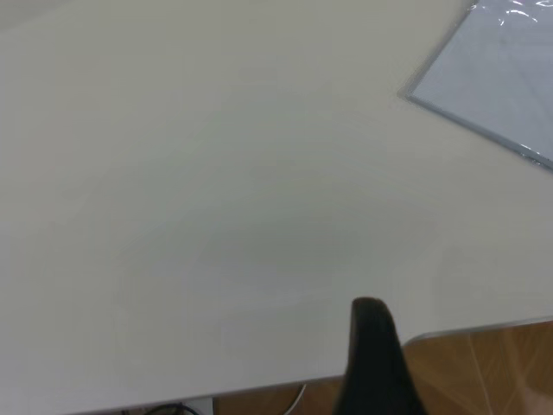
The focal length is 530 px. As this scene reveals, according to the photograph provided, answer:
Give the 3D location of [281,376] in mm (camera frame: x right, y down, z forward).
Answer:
(-1, 137, 448)

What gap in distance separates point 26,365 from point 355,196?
33.1 centimetres

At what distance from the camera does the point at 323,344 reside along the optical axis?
458 millimetres

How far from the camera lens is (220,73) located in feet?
1.927

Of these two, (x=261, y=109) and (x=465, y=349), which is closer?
(x=261, y=109)

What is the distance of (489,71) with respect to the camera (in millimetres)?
570

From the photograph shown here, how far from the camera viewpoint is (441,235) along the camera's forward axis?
0.500 metres

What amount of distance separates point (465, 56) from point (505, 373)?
93.3 cm

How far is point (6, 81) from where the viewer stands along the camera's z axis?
58.8 cm

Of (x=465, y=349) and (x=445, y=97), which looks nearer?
(x=445, y=97)

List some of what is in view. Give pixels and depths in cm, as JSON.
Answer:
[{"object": "bag", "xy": [501, 78], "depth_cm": 56.8}]

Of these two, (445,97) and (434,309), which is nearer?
(434,309)

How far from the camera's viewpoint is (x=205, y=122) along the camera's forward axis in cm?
55.9

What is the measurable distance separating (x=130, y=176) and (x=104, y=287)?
4.54 inches

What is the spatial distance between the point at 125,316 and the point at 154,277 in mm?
41

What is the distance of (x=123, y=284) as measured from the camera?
48.5 centimetres

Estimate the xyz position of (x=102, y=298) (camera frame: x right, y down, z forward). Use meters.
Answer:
(-0.162, 0.077, 0.480)

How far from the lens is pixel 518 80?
1.861 ft
